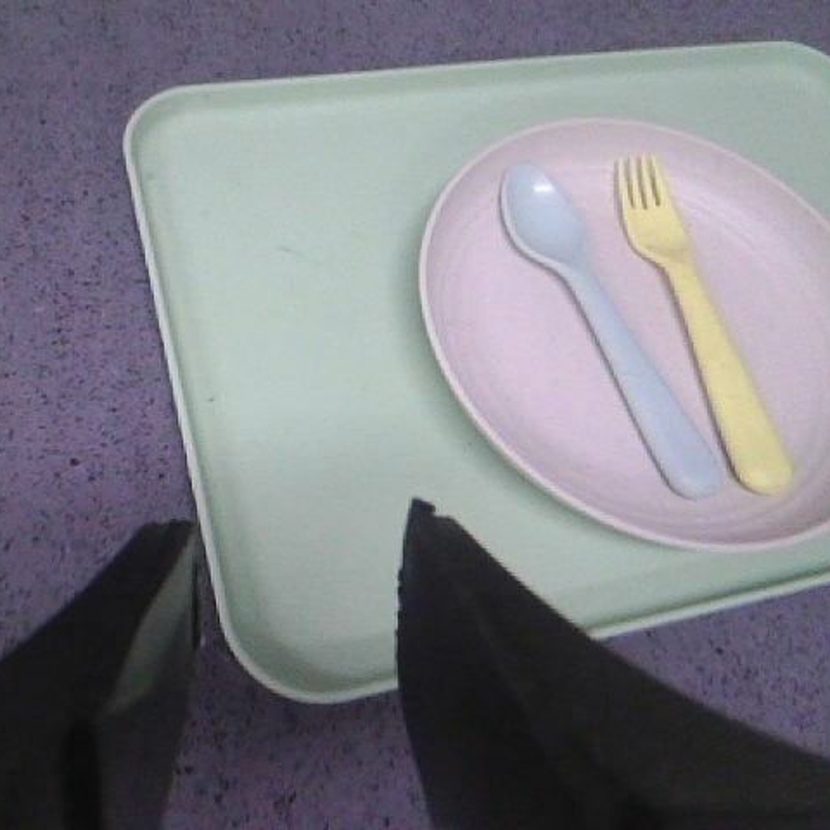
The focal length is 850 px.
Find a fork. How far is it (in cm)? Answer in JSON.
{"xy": [654, 229], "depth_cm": 38.3}
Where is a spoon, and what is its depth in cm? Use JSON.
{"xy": [547, 229], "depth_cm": 36.9}
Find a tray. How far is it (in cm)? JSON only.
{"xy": [286, 194], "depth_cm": 37.4}
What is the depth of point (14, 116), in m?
0.376
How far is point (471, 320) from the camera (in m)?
0.348
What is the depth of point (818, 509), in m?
0.315
